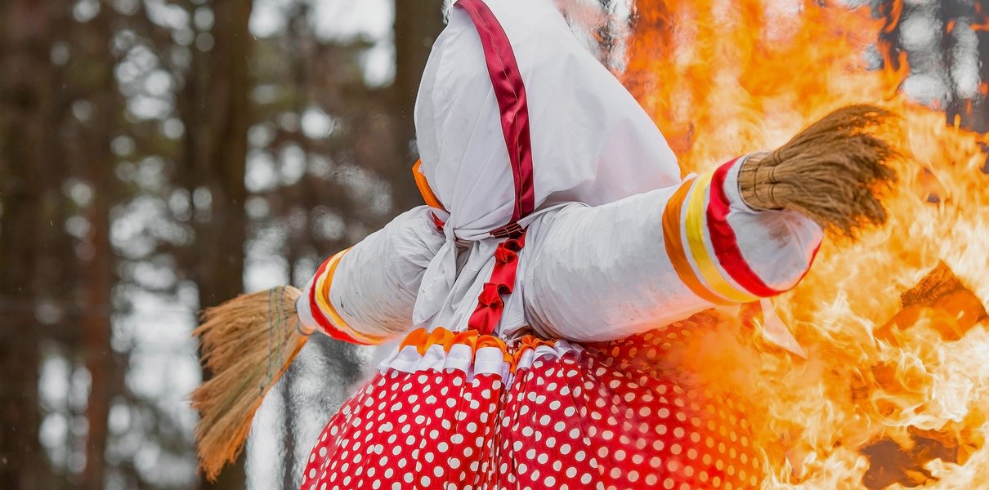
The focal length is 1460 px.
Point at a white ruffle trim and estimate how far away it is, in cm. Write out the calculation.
Position in the image: (469, 363)
Edges: (378, 366), (582, 349)
Span in pixels = sqrt((582 - 378)^2 + (366 - 349)^2) = 205 px
Actual span ≈ 39.0 cm
Depth = focal length * actual span / span in pixels = 1460 * 39.0 / 205 = 277.8 cm
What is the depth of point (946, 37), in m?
3.657
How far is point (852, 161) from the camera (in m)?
2.333
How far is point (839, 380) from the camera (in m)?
2.887
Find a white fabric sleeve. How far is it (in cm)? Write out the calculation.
Position in the image: (660, 260)
Edges: (524, 287), (818, 227)
Span in pixels = sqrt((818 - 524)^2 + (287 - 227)^2) = 300 px
Actual span ≈ 53.2 cm
Depth = focal length * actual span / span in pixels = 1460 * 53.2 / 300 = 258.9 cm
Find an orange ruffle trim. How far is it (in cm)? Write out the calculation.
Position in the image: (472, 340)
Edges: (404, 339), (555, 345)
Span in pixels = sqrt((555 - 404)^2 + (345 - 339)^2) = 151 px
Actual span ≈ 29.2 cm
Depth = focal length * actual span / span in pixels = 1460 * 29.2 / 151 = 282.3 cm
